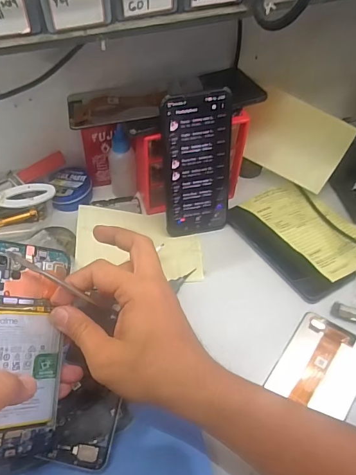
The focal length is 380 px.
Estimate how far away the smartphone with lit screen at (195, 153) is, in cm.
43.7
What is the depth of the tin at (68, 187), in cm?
52.5
